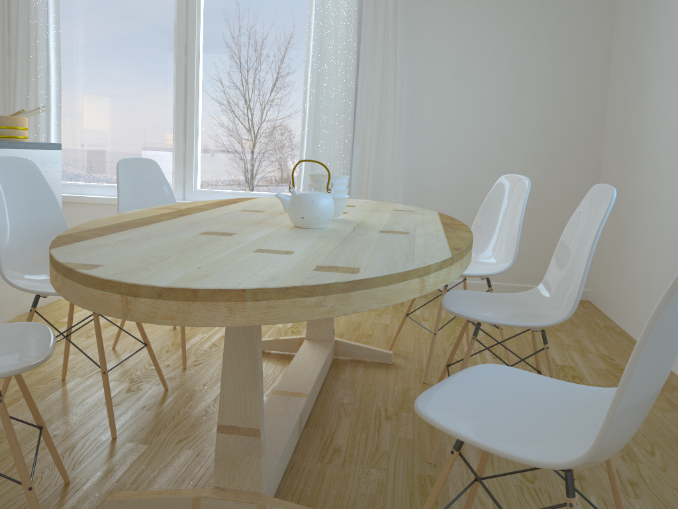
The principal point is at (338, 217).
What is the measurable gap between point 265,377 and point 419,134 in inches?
91.9

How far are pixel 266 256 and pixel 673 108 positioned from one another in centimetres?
257

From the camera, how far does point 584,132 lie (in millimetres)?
4081

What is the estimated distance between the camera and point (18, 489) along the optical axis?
1.62 m

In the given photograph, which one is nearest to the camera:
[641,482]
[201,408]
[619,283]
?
[641,482]

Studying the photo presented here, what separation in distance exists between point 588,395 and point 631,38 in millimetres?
3072

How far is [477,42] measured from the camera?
4118mm

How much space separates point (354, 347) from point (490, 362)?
66 cm

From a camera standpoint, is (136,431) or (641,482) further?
(136,431)

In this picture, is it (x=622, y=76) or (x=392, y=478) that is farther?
(x=622, y=76)

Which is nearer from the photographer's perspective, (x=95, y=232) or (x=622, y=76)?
(x=95, y=232)

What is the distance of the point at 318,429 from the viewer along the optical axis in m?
2.05

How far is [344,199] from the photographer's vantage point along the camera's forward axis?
2.09 metres

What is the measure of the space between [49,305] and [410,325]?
6.94ft

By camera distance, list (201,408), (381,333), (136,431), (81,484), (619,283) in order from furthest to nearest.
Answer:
(619,283)
(381,333)
(201,408)
(136,431)
(81,484)

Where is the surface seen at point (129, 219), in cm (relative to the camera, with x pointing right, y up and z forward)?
(-65, -1, 183)

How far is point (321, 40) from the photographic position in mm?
4242

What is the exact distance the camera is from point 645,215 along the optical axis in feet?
10.6

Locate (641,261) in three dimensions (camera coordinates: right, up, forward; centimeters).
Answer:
(168, -24, 325)

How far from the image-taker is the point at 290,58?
4401 mm

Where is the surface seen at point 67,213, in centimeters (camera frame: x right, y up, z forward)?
(-217, 3, 467)

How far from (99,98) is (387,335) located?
305 centimetres

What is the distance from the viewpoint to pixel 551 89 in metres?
4.08
